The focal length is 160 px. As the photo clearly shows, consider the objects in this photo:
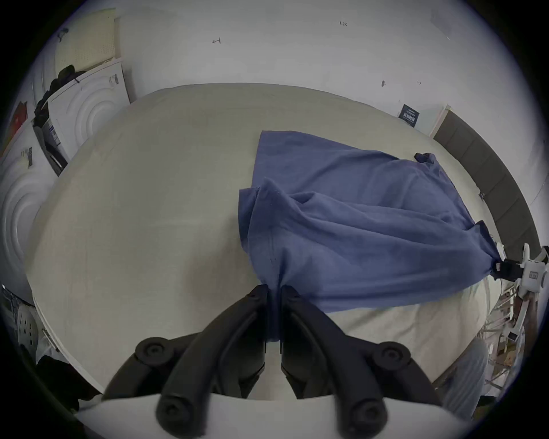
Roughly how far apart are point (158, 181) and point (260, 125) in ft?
0.76

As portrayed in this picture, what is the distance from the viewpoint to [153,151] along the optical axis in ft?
0.79

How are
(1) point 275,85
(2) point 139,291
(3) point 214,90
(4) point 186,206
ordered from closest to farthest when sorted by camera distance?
(2) point 139,291 < (4) point 186,206 < (3) point 214,90 < (1) point 275,85

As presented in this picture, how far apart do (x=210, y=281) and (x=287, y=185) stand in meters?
0.14

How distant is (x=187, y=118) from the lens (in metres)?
0.33

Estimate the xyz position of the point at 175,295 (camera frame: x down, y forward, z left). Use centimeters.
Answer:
(7.4, 12.9, 9.7)

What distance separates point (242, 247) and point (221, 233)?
29 millimetres

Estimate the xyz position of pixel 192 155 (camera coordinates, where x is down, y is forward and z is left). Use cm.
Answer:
(-10.8, 23.5, 13.7)

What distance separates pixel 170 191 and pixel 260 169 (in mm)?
132

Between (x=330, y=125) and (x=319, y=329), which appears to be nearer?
(x=319, y=329)

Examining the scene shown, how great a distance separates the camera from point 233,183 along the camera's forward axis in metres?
0.21

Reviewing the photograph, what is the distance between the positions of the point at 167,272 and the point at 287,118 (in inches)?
15.74

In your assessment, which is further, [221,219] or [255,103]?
[255,103]

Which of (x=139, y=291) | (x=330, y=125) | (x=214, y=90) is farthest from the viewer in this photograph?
(x=214, y=90)

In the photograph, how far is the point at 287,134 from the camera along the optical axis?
273 millimetres

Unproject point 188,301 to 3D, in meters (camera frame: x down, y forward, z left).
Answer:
(0.077, 0.128, 0.082)

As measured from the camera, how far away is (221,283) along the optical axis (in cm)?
14.1

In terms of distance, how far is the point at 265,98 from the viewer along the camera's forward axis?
44.9cm

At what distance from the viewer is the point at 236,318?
0.233ft

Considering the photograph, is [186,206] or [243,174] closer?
[186,206]

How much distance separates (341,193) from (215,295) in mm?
196

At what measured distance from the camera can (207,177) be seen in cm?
21.0

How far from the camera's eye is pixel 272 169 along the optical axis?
0.22 metres
